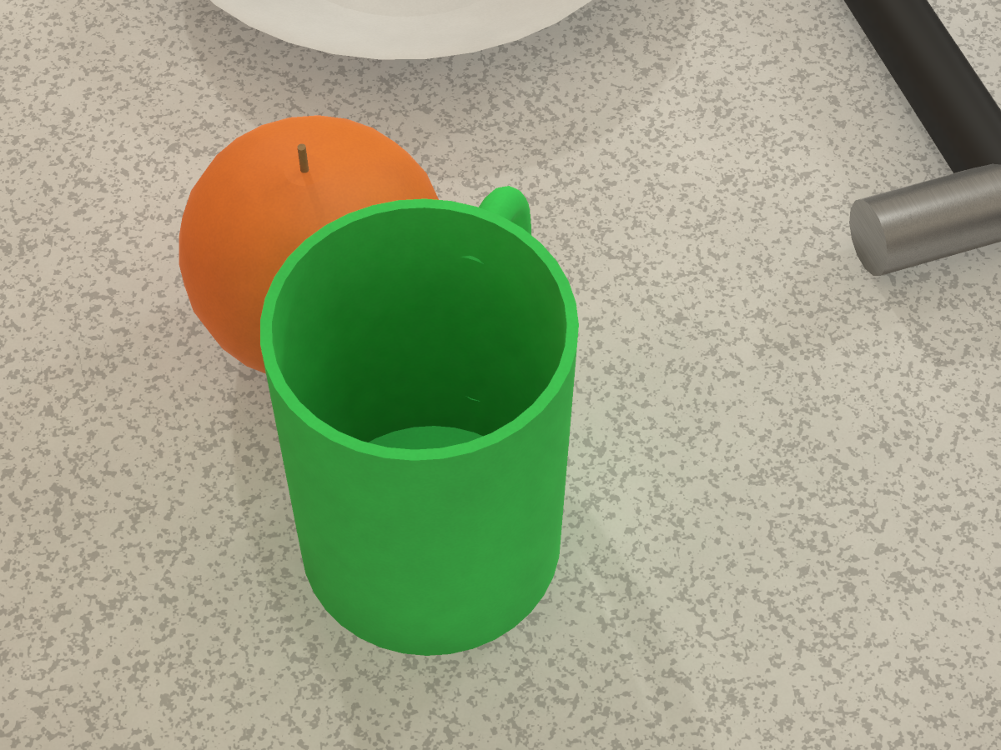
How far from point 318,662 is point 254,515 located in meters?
0.054

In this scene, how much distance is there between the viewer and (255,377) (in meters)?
0.549

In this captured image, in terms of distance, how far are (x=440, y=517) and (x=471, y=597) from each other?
51 millimetres

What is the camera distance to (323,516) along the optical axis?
444mm

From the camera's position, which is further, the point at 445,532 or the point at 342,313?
the point at 342,313

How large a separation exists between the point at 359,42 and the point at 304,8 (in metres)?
0.036

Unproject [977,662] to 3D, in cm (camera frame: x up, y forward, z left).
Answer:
(-8.5, 49.7, -14.0)

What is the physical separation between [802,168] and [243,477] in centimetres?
22.7

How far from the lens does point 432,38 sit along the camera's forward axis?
2.008 ft

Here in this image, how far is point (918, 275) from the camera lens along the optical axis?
0.575 m

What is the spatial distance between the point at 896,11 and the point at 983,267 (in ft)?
0.338

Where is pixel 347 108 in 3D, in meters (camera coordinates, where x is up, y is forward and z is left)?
(0.097, 0.614, 0.056)

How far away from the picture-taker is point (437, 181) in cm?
59.5

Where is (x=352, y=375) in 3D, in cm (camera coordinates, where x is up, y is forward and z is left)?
(0.0, 49.6, 4.4)

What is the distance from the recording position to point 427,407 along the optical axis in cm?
52.6

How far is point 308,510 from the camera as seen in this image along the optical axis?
0.452m

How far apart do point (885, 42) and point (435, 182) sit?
0.562 feet

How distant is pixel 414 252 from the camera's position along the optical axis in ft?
1.505

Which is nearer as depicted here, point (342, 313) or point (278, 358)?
point (278, 358)

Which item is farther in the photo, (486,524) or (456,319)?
(456,319)

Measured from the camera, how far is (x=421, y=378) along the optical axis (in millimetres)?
512
